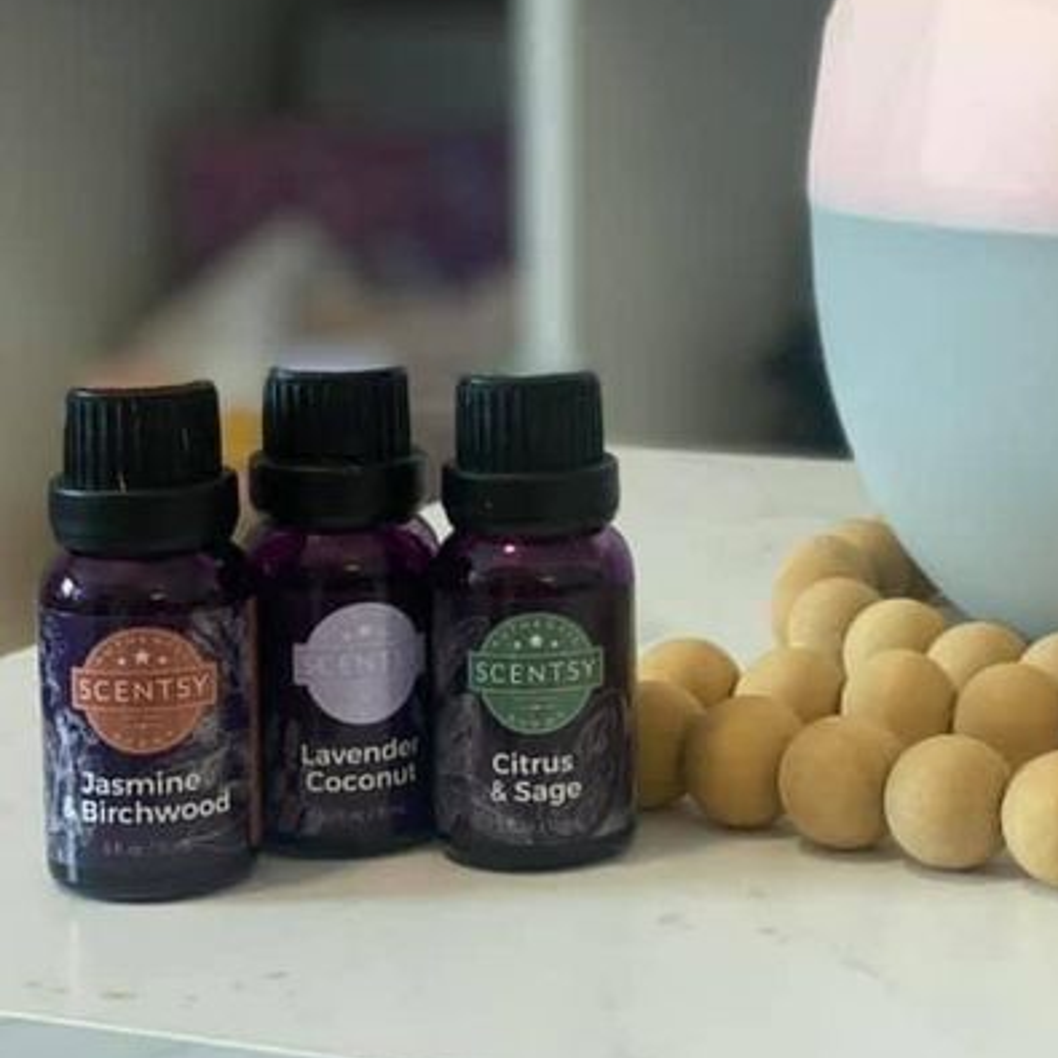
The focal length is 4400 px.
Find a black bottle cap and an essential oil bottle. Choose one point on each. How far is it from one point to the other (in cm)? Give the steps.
Black bottle cap: at (143, 472), depth ≈ 59.0 cm
Essential oil bottle: at (148, 652), depth ≈ 59.0 cm
Gap across the image ≈ 2.4 cm
Depth gap = 59.0 - 59.0 = 0.0 cm
Total distance = √(gap across the image² + depth gap²) = √(2.4² + 0.0²) = 2.4 cm
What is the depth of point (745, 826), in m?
0.635
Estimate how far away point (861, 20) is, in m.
0.688
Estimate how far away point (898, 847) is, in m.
0.627
